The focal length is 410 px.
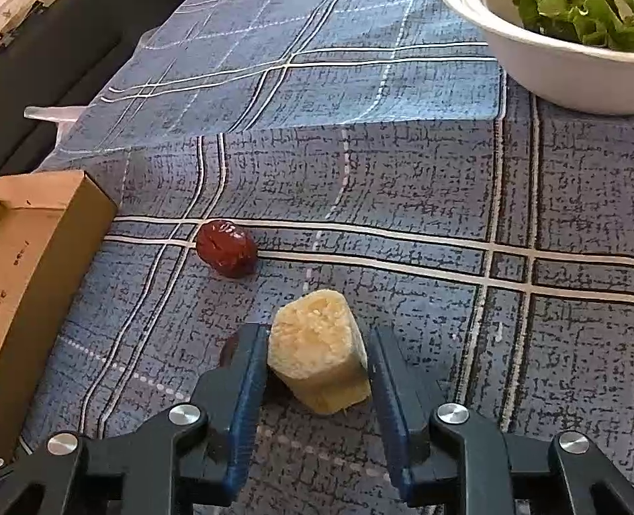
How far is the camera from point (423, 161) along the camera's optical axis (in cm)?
17.0

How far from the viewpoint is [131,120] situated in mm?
320

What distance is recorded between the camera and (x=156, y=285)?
0.198m

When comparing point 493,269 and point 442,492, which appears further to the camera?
point 493,269

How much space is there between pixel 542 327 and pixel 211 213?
0.538 feet

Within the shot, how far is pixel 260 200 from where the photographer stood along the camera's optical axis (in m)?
0.203

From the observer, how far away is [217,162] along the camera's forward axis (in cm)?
22.1

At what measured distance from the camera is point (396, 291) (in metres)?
0.148

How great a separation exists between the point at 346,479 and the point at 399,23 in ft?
0.871

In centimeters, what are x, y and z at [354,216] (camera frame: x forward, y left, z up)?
(17.4, -1.6, 1.7)

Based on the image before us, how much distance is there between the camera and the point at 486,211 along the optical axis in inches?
5.94

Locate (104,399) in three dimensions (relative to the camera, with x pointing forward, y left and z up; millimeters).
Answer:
(170, 100, -69)

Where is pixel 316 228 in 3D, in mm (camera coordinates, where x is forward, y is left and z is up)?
(178, 0, 12)

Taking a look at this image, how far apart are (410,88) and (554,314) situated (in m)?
0.145

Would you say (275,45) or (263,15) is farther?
(263,15)

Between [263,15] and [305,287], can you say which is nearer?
[305,287]

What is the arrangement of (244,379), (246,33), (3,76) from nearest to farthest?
(244,379) → (246,33) → (3,76)

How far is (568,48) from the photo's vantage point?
0.369 feet

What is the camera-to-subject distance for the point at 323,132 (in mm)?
188

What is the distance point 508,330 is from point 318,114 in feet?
0.507

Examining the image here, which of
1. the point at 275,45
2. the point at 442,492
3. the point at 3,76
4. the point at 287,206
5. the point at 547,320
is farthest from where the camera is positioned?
the point at 3,76

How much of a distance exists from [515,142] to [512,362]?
8.8 centimetres

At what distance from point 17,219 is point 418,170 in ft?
1.105
